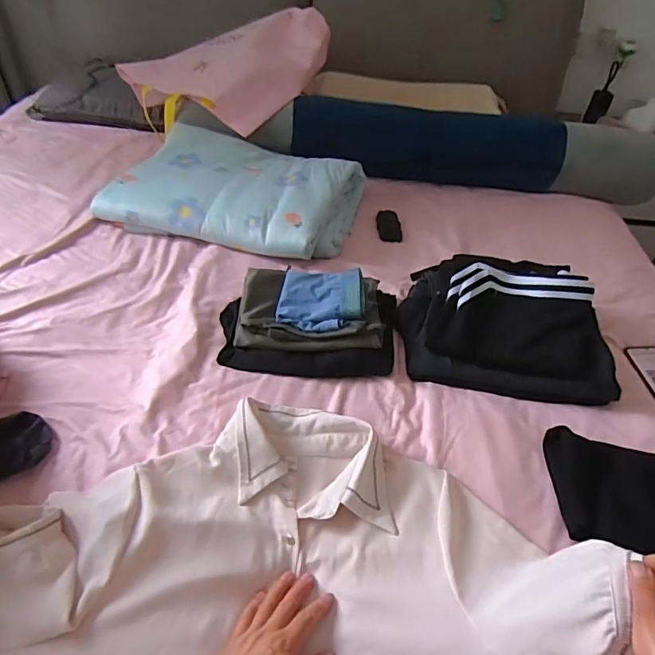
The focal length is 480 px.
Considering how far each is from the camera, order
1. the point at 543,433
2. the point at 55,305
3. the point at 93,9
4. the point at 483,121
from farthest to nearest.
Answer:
the point at 93,9, the point at 483,121, the point at 55,305, the point at 543,433

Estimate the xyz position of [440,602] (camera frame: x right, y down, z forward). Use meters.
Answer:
(0.120, 0.292, 0.507)

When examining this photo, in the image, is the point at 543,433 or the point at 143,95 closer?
the point at 543,433

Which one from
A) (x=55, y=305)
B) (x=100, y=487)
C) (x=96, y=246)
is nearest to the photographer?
(x=100, y=487)

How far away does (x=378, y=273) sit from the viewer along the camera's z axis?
0.962m

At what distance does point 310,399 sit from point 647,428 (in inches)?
19.84

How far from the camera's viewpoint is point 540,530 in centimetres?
58.3

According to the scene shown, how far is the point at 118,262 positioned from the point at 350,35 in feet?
3.939

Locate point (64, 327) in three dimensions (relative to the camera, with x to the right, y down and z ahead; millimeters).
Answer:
(-433, -1, 785)

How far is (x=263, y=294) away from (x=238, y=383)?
0.171 metres

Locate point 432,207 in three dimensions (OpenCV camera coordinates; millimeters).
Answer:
(264, -302, 1203)

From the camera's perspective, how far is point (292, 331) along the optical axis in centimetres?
76.0

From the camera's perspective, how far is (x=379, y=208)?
1.179 metres

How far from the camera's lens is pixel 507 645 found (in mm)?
450

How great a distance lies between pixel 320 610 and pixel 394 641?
8.0 cm

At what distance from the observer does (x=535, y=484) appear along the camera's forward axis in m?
0.631

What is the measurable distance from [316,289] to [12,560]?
1.759 ft

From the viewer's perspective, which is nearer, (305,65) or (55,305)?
(55,305)

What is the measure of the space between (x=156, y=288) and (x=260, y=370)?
283 millimetres

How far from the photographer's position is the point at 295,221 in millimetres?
934

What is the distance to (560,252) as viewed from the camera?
1057mm

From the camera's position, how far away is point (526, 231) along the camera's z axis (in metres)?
1.117

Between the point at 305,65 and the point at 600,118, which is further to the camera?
the point at 600,118
